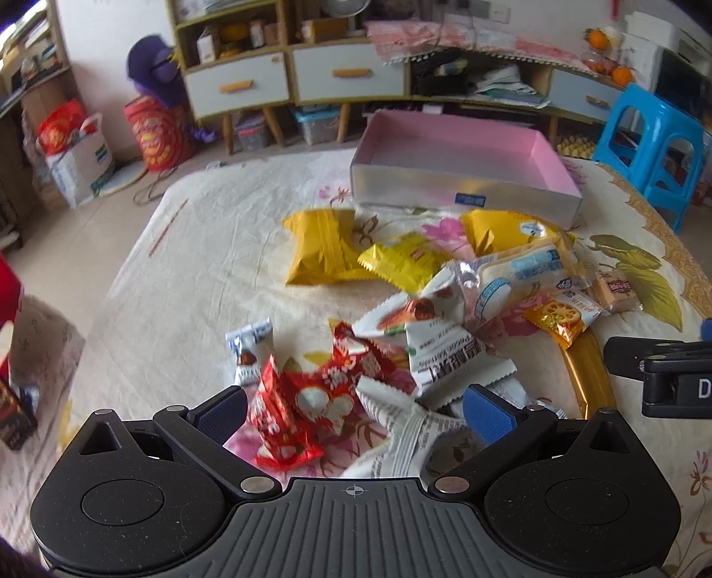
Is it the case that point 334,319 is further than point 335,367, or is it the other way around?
point 334,319

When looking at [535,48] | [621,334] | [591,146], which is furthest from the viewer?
[591,146]

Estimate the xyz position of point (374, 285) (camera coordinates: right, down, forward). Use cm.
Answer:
(1.5, -1.9, 28.1)

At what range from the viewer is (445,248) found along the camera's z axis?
301 mm

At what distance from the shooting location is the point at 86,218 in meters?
1.063

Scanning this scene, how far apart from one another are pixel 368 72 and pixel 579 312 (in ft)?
3.436

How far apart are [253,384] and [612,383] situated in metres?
0.271

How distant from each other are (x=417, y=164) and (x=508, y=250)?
22.4 cm

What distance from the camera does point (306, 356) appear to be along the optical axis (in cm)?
24.3

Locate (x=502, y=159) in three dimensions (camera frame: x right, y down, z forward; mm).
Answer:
(209, -214, 411)

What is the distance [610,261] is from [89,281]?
1268 millimetres

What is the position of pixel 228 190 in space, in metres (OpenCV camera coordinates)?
(-0.169, -0.156, 0.396)

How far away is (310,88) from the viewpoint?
0.940m

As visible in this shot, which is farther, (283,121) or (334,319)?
(283,121)

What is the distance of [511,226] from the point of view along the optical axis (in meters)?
0.259

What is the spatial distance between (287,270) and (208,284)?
8.0 cm

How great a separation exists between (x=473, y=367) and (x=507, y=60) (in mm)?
1320

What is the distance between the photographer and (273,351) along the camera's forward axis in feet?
0.791

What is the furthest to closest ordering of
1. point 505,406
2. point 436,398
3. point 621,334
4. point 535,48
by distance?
point 535,48
point 621,334
point 436,398
point 505,406

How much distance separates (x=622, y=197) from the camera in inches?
14.44

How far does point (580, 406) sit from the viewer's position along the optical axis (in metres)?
0.190

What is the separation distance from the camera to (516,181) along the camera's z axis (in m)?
0.375

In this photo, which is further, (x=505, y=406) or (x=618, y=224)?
(x=618, y=224)
